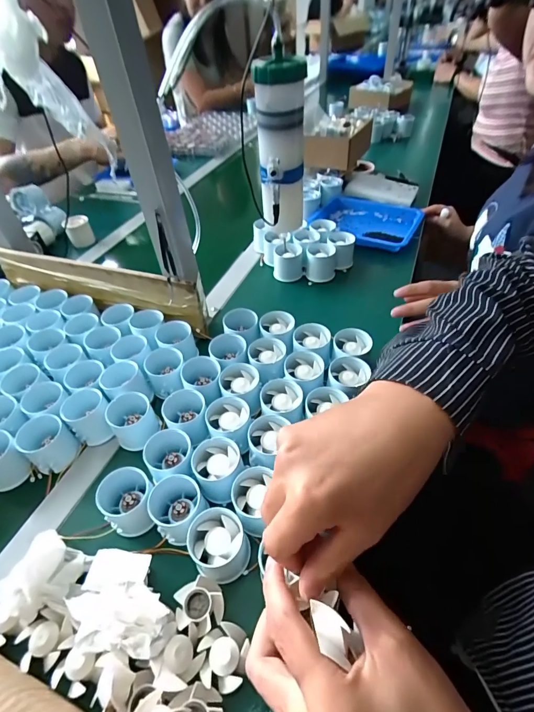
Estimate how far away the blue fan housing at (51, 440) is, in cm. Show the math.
Endpoints: (26, 422), (69, 465)
Actual size ≈ 7.5 cm
Size in pixels = √((69 - 26)² + (465 - 422)²) = 61 px
Focal length ≈ 370 px
Distance = focal length · actual size / size in pixels = 370 · 7.5 / 61 = 45.5 cm
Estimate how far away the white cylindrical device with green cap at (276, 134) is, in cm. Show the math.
Endpoints: (278, 34), (278, 233)
Actual size ≈ 24.1 cm
Size in pixels = 233 - 34 = 199 px
Distance = focal length · actual size / size in pixels = 370 · 24.1 / 199 = 44.8 cm
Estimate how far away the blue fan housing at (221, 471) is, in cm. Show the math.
Endpoints: (217, 437), (217, 504)
Actual size ≈ 7.3 cm
Size in pixels = 504 - 437 = 67 px
Distance = focal length · actual size / size in pixels = 370 · 7.3 / 67 = 40.3 cm
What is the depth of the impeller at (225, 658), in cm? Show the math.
Endpoints: (222, 621), (222, 695)
Actual size ≈ 6.2 cm
Size in pixels = 695 - 621 = 74 px
Distance = focal length · actual size / size in pixels = 370 · 6.2 / 74 = 31.0 cm
